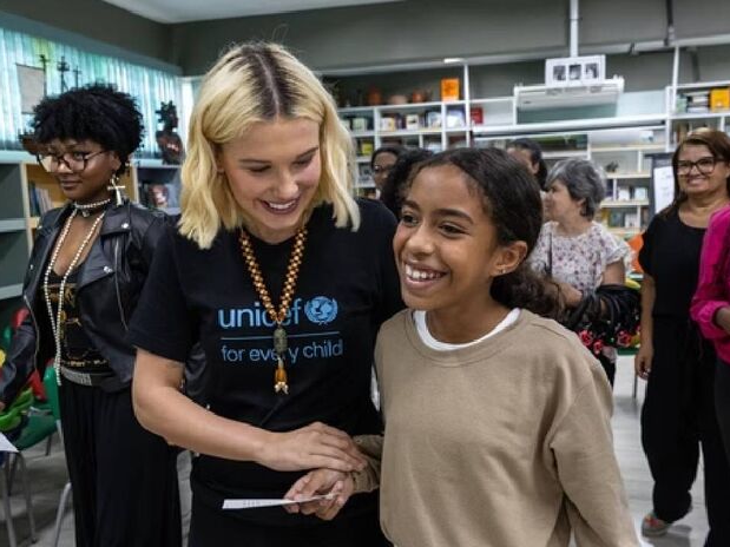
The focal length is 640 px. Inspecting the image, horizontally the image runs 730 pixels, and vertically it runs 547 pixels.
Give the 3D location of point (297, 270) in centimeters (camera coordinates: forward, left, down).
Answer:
(106, 11, 0)

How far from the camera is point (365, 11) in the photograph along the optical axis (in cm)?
744

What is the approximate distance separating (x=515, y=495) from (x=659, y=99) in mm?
8037

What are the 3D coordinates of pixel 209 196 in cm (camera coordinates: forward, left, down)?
(106, 25, -13)

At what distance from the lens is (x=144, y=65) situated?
7114mm

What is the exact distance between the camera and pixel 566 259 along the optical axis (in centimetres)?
267

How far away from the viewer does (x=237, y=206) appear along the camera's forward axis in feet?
3.56

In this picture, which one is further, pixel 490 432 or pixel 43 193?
pixel 43 193

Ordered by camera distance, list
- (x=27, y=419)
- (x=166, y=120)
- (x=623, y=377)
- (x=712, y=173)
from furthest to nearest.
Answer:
(x=166, y=120) > (x=623, y=377) > (x=27, y=419) > (x=712, y=173)

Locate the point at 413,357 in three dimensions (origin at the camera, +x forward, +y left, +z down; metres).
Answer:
(1.06, -0.08, 0.14)

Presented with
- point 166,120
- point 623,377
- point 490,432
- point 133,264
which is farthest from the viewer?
point 166,120

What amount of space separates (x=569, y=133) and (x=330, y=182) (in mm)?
7053

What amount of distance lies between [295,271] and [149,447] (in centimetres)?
102

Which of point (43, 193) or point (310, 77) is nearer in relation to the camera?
point (310, 77)

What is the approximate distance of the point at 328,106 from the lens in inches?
41.4

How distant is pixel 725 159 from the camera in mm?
2371

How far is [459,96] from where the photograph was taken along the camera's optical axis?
8201 millimetres

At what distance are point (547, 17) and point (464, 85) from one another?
4.80 feet

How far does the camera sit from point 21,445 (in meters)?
2.93

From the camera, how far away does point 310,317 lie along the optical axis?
41.1 inches

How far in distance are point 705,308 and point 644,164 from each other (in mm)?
6445

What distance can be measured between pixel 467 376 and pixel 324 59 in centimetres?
724

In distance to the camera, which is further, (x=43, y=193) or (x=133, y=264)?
(x=43, y=193)
